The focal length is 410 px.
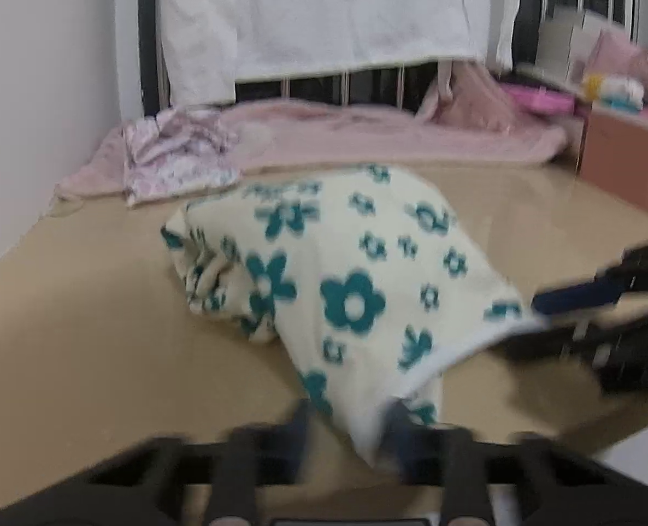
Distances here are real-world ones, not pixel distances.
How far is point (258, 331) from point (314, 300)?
6.0cm

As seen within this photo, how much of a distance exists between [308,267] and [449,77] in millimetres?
802

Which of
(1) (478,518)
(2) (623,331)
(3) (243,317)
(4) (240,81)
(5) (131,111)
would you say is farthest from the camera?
(5) (131,111)

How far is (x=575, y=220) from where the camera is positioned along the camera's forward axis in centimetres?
41.1

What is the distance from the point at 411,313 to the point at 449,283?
0.105ft

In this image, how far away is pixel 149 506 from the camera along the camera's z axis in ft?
0.19

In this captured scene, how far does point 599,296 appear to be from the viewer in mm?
162

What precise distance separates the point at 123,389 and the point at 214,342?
0.06 metres

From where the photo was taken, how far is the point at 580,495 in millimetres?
54

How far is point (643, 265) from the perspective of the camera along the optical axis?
0.15 m

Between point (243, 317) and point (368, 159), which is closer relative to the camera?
point (243, 317)

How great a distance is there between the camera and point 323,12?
0.72 meters

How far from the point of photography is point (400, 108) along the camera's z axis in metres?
0.91

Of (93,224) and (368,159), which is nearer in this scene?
(93,224)

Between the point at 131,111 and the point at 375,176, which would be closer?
the point at 375,176

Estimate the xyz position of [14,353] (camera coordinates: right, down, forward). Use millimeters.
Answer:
(-219, 55, 217)

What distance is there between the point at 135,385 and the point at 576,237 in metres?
0.42

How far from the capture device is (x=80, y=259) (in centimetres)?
33.9

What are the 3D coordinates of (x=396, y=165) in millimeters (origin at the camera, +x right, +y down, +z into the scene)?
(107, -149, 592)

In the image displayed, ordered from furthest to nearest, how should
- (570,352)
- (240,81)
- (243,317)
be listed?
(240,81) > (243,317) > (570,352)

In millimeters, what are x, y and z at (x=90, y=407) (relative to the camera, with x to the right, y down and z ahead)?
(-126, 72, 179)

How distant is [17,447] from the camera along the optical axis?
0.15m

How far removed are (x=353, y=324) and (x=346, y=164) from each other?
0.46m
